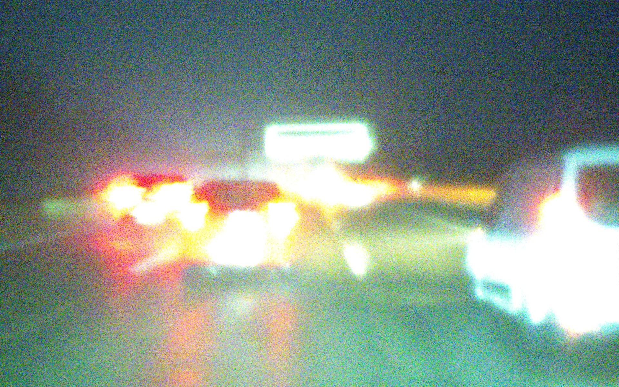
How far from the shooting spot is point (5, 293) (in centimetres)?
1464

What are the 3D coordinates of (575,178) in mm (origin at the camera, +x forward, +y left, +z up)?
(8561, -2078, 88)

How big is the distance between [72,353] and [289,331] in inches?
100

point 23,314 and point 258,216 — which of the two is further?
point 258,216

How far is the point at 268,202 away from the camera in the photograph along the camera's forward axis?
47.2ft

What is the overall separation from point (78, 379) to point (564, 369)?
11.8 ft

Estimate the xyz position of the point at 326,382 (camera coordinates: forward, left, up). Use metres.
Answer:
(8.32, -0.14, -1.44)

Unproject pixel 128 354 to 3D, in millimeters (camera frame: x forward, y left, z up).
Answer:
(9665, 1563, -1435)

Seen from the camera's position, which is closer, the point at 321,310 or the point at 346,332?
the point at 346,332

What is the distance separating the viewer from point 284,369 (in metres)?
8.86

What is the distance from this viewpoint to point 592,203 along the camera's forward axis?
7890mm

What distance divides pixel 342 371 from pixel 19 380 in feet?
8.32

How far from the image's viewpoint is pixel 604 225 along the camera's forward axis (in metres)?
7.76

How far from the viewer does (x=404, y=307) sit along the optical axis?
13.0 meters

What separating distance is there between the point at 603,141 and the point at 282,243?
678 cm

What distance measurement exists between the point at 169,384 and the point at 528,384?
2.73 metres

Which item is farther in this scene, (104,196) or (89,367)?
(104,196)

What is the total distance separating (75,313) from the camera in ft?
41.8

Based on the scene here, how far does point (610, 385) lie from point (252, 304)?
7105 millimetres

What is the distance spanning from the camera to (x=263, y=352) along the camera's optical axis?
9.90 metres

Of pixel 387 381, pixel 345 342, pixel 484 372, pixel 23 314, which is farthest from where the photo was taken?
pixel 23 314

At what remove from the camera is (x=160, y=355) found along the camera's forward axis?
9436mm

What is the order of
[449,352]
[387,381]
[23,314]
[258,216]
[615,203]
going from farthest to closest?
[258,216], [23,314], [449,352], [387,381], [615,203]
